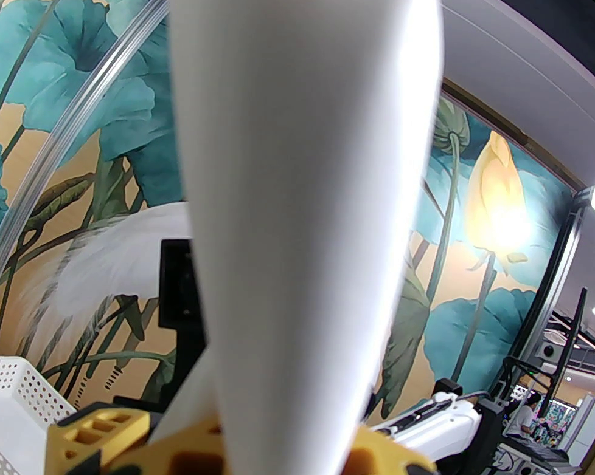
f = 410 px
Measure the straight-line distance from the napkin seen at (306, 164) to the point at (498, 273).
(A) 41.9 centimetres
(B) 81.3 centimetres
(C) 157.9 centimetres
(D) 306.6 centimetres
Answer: (B) 81.3 centimetres
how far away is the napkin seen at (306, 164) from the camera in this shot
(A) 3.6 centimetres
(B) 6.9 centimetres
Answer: (A) 3.6 centimetres
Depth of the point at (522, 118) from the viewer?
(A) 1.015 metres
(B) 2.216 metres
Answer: (B) 2.216 metres
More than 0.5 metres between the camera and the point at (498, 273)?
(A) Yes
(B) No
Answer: (A) Yes
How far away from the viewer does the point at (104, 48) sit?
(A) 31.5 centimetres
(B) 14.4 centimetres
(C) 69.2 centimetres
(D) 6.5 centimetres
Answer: (C) 69.2 centimetres
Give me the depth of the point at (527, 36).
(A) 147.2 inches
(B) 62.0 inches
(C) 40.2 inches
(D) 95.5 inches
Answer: (B) 62.0 inches
